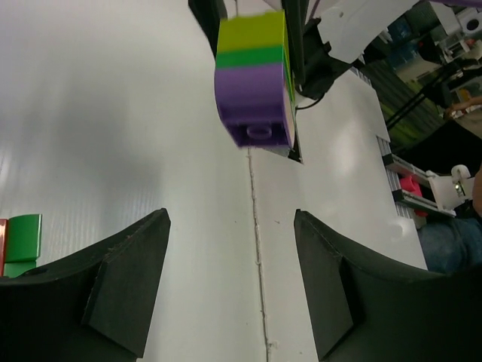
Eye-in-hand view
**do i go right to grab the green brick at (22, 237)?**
no

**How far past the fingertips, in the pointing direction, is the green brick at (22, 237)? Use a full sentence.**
The axial distance from the jaws to the green brick at (22, 237) is 1.0 in.

